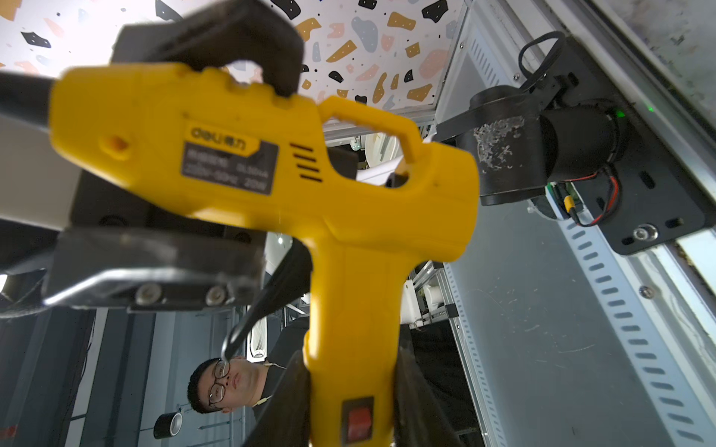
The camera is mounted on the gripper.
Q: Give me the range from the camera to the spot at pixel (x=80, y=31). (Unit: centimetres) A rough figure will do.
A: 38
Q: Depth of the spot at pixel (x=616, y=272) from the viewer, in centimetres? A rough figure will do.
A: 24
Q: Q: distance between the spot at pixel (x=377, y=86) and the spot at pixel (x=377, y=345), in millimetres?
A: 542
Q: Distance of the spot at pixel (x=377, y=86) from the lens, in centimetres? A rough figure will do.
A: 52
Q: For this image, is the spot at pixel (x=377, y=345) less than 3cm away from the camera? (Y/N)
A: N
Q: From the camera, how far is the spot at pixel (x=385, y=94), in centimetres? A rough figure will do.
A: 54
